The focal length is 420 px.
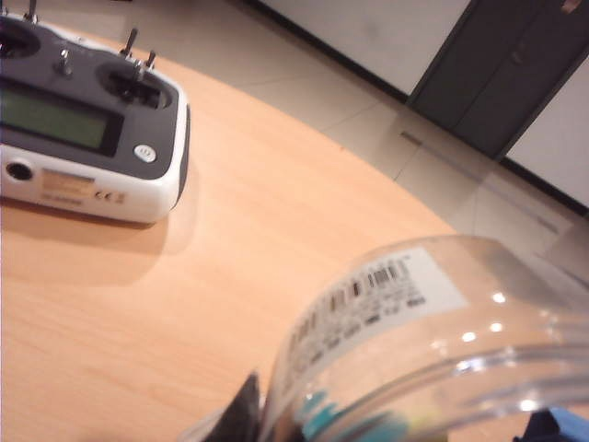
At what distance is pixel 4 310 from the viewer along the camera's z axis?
7.60 inches

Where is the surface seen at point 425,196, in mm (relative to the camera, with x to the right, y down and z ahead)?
(813, -168, 2755)

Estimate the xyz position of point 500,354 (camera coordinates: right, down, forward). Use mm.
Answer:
(35, 23, 74)

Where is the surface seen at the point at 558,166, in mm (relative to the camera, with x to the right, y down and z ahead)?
(2532, -554, 4156)

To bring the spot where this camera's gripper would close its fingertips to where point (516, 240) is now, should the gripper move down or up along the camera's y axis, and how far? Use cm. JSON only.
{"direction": "down", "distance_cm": 9.0}

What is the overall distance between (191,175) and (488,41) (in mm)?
4321

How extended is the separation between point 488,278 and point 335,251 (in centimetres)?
26.8

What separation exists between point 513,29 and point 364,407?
14.919 feet

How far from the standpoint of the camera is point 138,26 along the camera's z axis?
2.810 metres

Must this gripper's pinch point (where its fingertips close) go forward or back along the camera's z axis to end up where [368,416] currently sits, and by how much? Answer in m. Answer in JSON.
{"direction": "back", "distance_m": 0.022}

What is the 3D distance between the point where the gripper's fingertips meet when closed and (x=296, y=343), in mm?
13

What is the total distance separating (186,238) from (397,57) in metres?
4.389

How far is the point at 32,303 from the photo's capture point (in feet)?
0.663

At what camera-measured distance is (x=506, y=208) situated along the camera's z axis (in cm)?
334.9

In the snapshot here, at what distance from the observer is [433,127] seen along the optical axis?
14.427 ft

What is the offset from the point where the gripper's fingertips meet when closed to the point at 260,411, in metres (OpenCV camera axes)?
(0.001, 0.000, -0.010)

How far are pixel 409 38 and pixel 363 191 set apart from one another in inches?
163.06

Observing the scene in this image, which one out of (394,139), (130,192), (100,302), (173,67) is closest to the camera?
(100,302)

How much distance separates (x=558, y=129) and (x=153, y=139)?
460.9 centimetres

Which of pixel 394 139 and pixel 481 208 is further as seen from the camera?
pixel 394 139

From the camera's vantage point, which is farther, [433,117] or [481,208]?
[433,117]

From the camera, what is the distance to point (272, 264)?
0.307m

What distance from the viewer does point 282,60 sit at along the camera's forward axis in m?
3.789

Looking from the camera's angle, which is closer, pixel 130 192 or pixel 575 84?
pixel 130 192

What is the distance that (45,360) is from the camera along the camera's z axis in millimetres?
184

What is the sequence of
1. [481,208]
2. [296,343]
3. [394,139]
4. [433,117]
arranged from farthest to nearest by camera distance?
[433,117] → [394,139] → [481,208] → [296,343]

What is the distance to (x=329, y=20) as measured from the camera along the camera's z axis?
430.5cm
